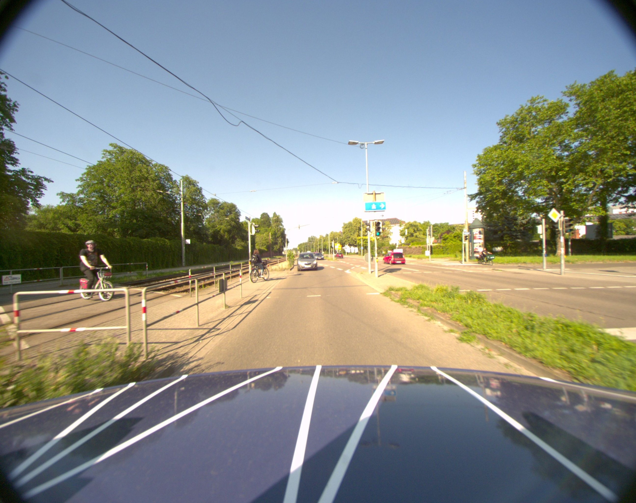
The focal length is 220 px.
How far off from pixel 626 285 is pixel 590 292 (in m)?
3.57

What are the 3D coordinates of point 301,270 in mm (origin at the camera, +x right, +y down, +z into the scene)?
(-1519, 1371, 18732)

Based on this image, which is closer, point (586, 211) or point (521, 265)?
point (521, 265)

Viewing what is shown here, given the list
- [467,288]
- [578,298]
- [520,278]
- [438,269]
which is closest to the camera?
[578,298]

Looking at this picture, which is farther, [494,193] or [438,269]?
[494,193]

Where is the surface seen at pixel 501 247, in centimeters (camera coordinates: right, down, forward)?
(3413, -118, 4181)

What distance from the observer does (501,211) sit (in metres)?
36.1

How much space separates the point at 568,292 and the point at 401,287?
230 inches

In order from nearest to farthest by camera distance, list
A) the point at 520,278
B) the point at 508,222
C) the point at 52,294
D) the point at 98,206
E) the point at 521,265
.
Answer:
1. the point at 52,294
2. the point at 520,278
3. the point at 521,265
4. the point at 98,206
5. the point at 508,222

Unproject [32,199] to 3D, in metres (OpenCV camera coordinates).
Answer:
(-19.98, -3.76, 15.56)

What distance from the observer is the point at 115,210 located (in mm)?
26257

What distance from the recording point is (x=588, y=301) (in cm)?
676

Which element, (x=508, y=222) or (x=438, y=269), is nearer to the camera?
(x=438, y=269)

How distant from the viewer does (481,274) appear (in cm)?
1468

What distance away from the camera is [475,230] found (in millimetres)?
27449

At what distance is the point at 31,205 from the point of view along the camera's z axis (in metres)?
17.7

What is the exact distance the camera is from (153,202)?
25848 mm

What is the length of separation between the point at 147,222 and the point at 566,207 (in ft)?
153

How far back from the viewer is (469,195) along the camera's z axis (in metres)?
31.9

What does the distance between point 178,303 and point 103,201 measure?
32.2 metres

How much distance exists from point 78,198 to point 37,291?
26.6 m

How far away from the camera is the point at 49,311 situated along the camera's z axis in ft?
21.9

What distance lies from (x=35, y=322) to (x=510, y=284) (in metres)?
16.5
